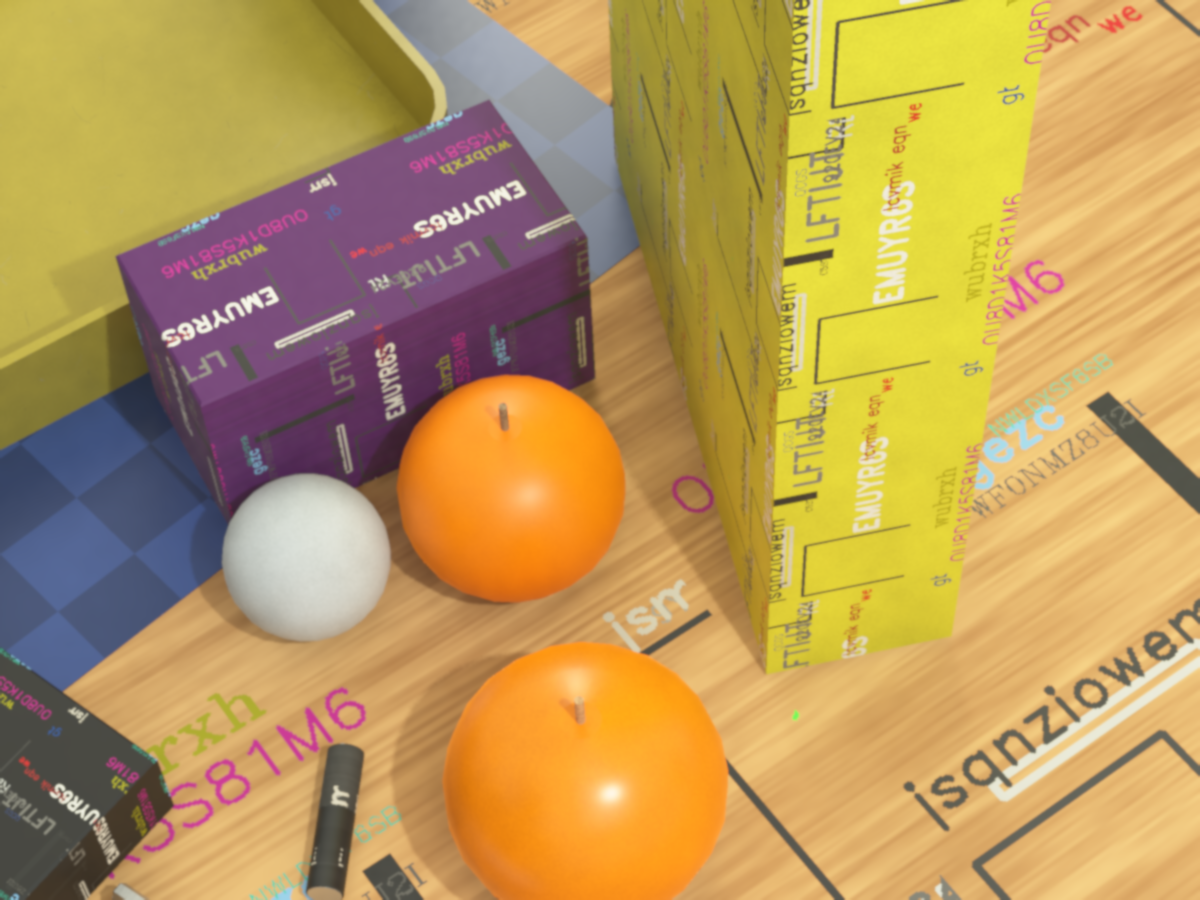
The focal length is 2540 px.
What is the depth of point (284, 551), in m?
0.704
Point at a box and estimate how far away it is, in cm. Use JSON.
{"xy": [360, 305], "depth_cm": 72.1}
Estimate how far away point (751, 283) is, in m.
0.623
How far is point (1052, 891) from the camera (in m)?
0.687
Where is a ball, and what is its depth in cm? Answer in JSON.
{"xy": [306, 557], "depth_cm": 70.4}
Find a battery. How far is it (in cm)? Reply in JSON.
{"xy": [335, 822], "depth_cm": 69.4}
